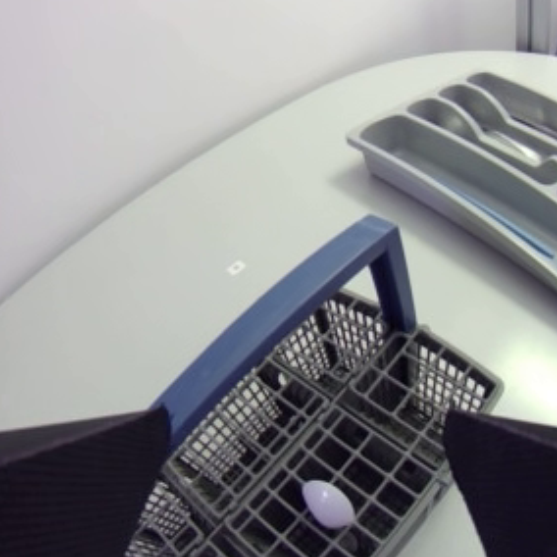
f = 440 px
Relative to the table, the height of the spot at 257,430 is 5 inches.
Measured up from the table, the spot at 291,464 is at 5 inches.
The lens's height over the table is 13 inches.
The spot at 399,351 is 5 inches above the table.
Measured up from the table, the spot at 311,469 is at 5 inches.
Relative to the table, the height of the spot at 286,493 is 5 inches.
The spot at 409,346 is 5 inches above the table.
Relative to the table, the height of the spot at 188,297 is 0 inches.
